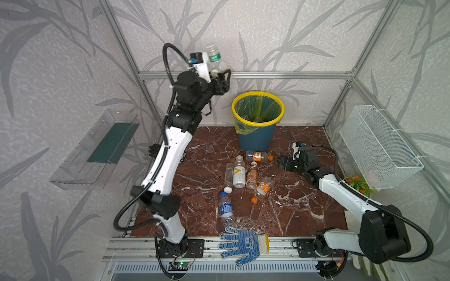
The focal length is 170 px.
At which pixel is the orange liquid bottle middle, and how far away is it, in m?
(252, 176), 0.920 m
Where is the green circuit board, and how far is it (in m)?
(175, 266), 0.732 m
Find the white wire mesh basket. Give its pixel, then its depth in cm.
(380, 147), 65.7 cm
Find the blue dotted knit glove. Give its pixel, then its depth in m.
(250, 243), 0.759 m
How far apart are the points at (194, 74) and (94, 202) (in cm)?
66.6
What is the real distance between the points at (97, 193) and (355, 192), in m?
0.948
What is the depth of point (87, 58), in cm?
66.0
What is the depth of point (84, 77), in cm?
65.1
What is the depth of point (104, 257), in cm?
74.0
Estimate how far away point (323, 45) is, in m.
0.877
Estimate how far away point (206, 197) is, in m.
0.906
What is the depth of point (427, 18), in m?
0.622
